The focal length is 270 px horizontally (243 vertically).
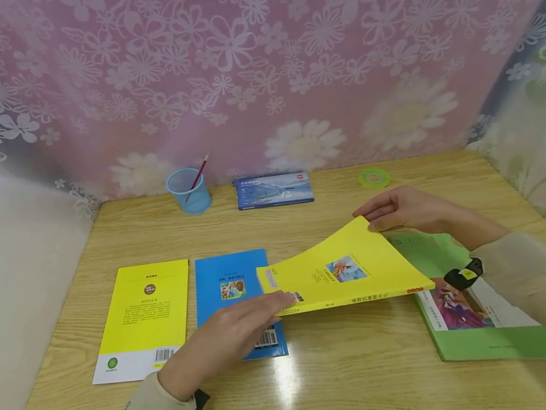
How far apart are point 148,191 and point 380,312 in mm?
620

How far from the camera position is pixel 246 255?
58.3 centimetres

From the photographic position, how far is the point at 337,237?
1.765ft

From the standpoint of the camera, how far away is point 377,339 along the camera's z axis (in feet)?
1.560

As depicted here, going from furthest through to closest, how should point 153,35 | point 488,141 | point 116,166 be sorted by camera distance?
point 488,141
point 116,166
point 153,35

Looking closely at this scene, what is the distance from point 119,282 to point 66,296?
12.7 centimetres

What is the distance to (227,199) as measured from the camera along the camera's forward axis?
2.279 feet

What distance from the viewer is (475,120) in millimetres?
668

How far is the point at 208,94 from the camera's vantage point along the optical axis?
49.0cm

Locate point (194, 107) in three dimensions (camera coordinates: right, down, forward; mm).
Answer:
(-151, -209, 511)

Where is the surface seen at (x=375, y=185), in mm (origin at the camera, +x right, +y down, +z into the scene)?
(240, -52, 687)

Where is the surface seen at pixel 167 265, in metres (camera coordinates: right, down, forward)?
(-0.233, 0.150, 0.581)

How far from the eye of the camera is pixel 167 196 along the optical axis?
73.0 cm

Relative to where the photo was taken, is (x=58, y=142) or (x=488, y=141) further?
(x=488, y=141)

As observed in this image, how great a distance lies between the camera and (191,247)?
0.612 m

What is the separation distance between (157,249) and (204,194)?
0.191 m

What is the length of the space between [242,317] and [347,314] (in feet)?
0.756

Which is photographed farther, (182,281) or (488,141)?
(488,141)

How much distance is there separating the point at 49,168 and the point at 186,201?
0.313 m

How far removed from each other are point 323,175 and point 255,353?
47.9 cm

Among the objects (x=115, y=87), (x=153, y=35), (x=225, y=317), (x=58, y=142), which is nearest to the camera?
(x=225, y=317)

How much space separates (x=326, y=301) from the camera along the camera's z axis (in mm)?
402
